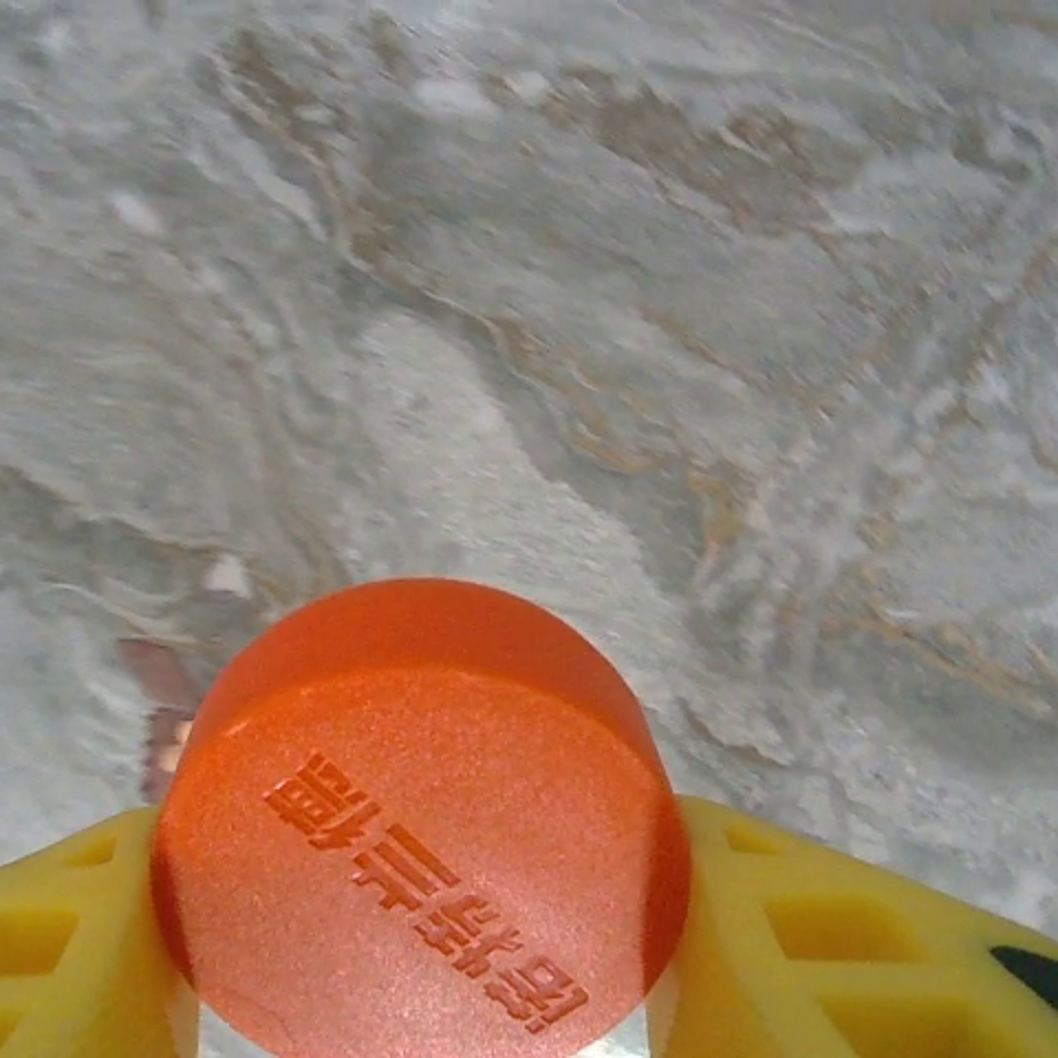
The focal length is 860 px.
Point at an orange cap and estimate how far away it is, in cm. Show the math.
Position in the image: (422, 849)
Edges: (159, 818), (679, 818)
Size in pixels = 679 - 159 = 520 px
Physical size ≈ 4.8 cm
Distance = focal length * physical size / size in pixels = 860 * 4.8 / 520 = 7.9 cm
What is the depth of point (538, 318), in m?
0.333
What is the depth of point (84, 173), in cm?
41.3
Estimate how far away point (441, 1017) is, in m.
0.086
